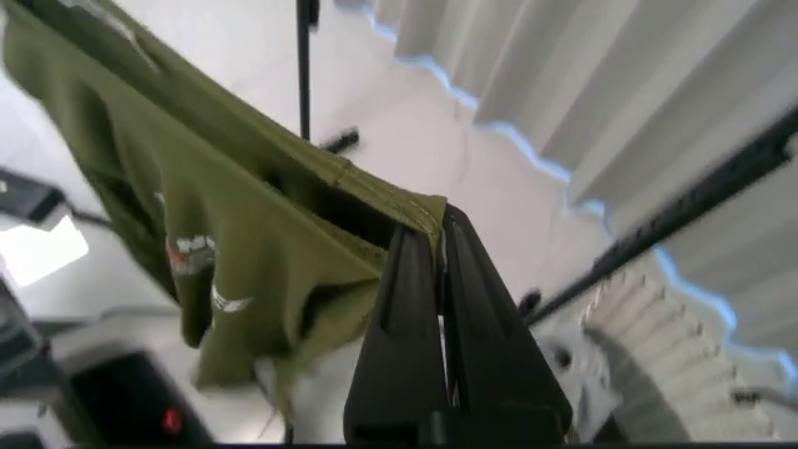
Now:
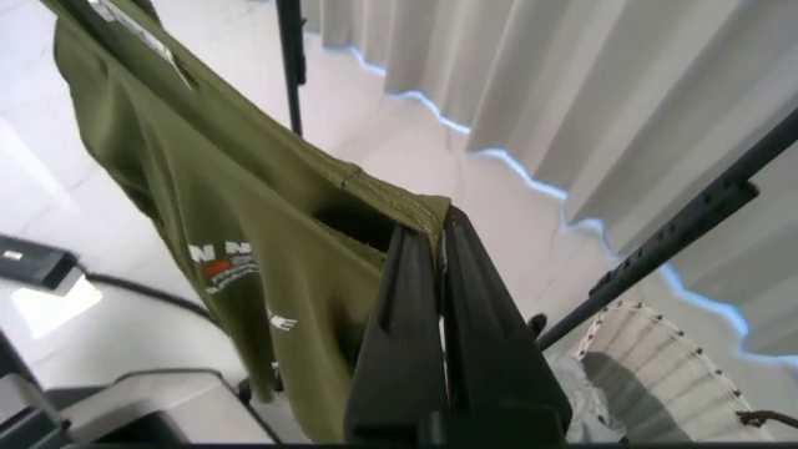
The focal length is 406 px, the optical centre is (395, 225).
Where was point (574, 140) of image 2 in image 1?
[585, 120]
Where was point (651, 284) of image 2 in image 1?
[646, 266]
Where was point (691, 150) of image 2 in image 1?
[704, 136]
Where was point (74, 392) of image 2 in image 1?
[57, 324]
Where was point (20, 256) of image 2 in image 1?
[5, 186]
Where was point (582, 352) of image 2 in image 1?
[582, 323]
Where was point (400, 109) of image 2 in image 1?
[410, 75]
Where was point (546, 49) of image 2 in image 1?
[567, 21]
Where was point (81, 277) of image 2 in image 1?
[68, 215]
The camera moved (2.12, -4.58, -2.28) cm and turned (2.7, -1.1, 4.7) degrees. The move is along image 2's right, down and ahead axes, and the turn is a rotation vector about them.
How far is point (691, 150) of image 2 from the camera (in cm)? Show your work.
Match in image 1: (704, 136)
Lens distortion: small
Corrected for the turn = (704, 136) rotated by (-2.7, 1.1, -4.7) degrees = (705, 129)
Shift in y = 129 - 150 = -21 px
Pixels from centre = 129 - 225 = -96 px
Depth = (focal length · move down - pixels from centre · move ahead) / shift = (406 · (-4.58) - (-96) · (-2.28)) / (-21) = (-1859.48 - 218.88) / (-21) = -2078.36 / (-21) = 99.0 cm
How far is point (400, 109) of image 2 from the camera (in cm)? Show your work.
Match in image 1: (410, 75)
Lens distortion: small
Corrected for the turn = (410, 75) rotated by (-2.7, 1.1, -4.7) degrees = (406, 95)
Shift in y = 95 - 109 = -14 px
Pixels from centre = 95 - 225 = -130 px
Depth = (focal length · move down - pixels from centre · move ahead) / shift = (406 · (-4.58) - (-130) · (-2.28)) / (-14) = (-1859.48 - 296.4) / (-14) = -2155.88 / (-14) = 154.0 cm
